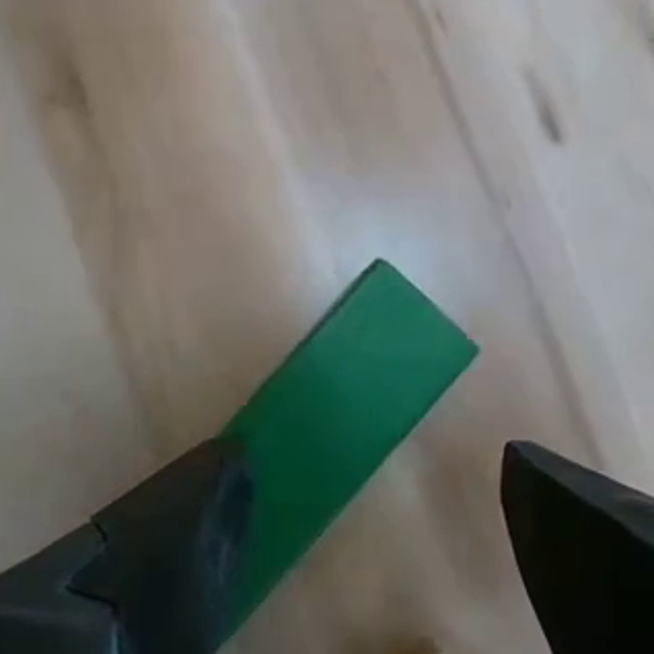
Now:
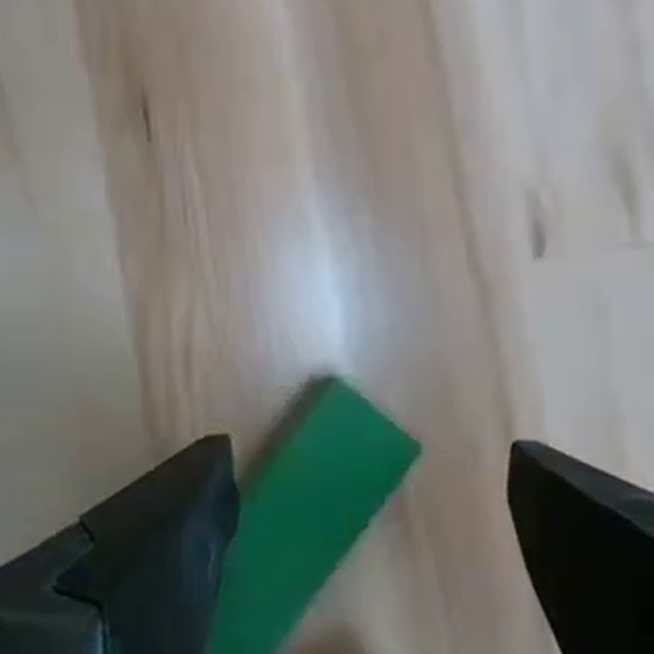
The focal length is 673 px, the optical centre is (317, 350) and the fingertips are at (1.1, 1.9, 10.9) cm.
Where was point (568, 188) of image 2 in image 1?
[577, 56]
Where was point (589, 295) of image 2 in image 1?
[624, 173]
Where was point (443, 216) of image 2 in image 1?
[430, 121]
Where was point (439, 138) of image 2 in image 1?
[409, 35]
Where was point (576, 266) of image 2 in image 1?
[601, 143]
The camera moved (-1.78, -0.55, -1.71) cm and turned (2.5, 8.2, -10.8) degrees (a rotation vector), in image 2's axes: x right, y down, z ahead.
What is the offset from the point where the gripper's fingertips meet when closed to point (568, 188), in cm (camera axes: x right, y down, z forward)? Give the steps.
Match in image 1: (577, 56)
Lens distortion: small
Corrected for the turn = (577, 56) rotated by (-2.5, -8.2, 10.8) degrees = (513, 145)
Shift in x = 513 - 568 = -55 px
Pixels from centre = 513 - 317 = 196 px
Depth = (focal length × move right - pixels from centre × move ahead) / shift = (673 × (-1.78) - 196 × (-1.71)) / (-55) = (-1197.94 - (-335.16)) / (-55) = -862.78 / (-55) = 15.7 cm
Right of the camera = (x - centre x) × depth / focal length = (568 - 317) × 15.7 / 673 = 5.9 cm
Down from the camera = (y - centre y) × depth / focal length = (188 - 350) × 15.7 / 673 = -3.8 cm
Offset = (right, down, depth) - fingertips = (5.9, -3.8, 15.7) - (1.1, 1.9, 10.9) = (4.8, -5.7, 4.8) cm
Would closing now pinch that exact spot? no
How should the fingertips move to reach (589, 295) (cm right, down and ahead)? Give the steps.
Match in image 1: (624, 173)
Lens distortion: small
Corrected for the turn = (624, 173) rotated by (-2.5, -8.2, 10.8) degrees = (535, 261)
Shift in x = 535 - 589 = -54 px
Pixels from centre = 535 - 317 = 218 px
Depth = (focal length × move right - pixels from centre × move ahead) / shift = (673 × (-1.78) - 218 × (-1.71)) / (-54) = (-1197.94 - (-372.78)) / (-54) = -825.16 / (-54) = 15.3 cm
Right of the camera = (x - centre x) × depth / focal length = (589 - 317) × 15.3 / 673 = 6.2 cm
Down from the camera = (y - centre y) × depth / focal length = (295 - 350) × 15.3 / 673 = -1.3 cm
Offset = (right, down, depth) - fingertips = (6.2, -1.3, 15.3) - (1.1, 1.9, 10.9) = (5.1, -3.2, 4.4) cm
Would closing now pinch that exact spot? no
